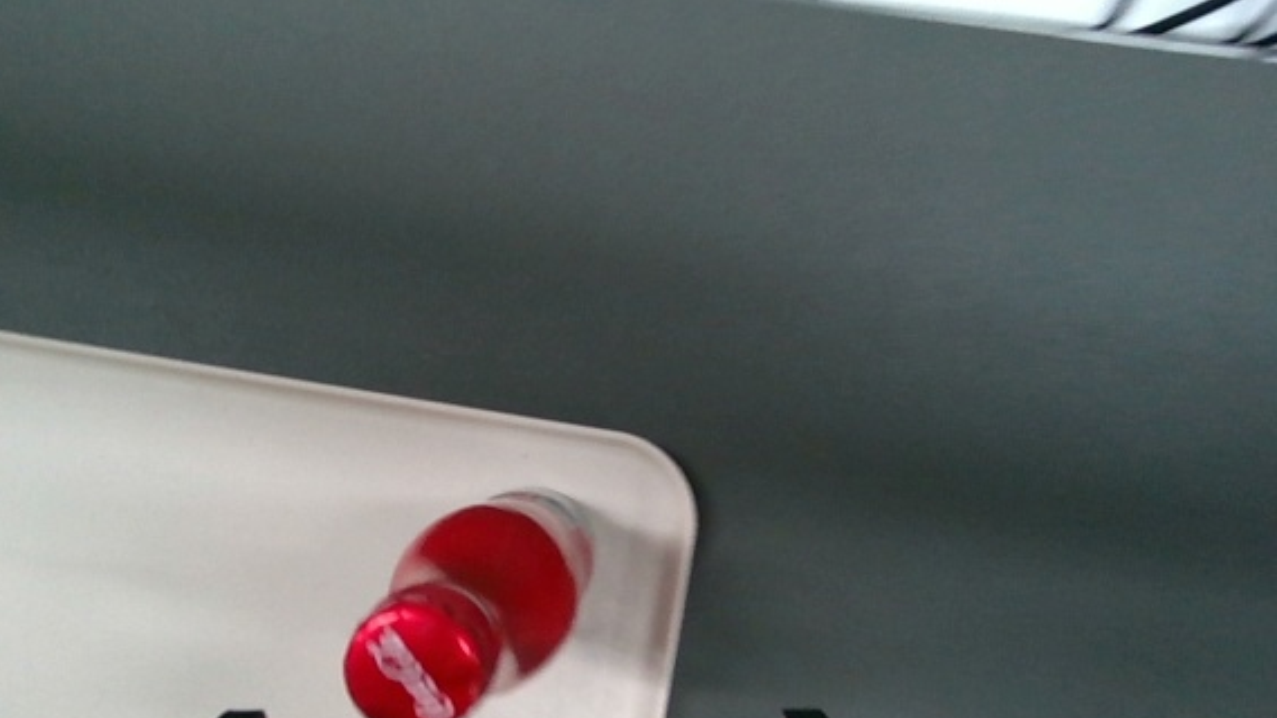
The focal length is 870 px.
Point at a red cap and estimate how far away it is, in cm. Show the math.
Location: (420, 658)
Endpoints: (365, 715), (476, 604)
Apparent size = √((476 − 365)² + (715 − 604)²) = 157 px
True size ≈ 3.6 cm
Distance from the camera = focal length × true size ÷ apparent size = 870 × 3.6 ÷ 157 = 19.9 cm
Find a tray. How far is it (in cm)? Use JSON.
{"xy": [102, 550], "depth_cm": 35.6}
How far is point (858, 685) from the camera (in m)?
0.343
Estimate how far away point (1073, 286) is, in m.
0.342
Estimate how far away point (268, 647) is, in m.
0.353
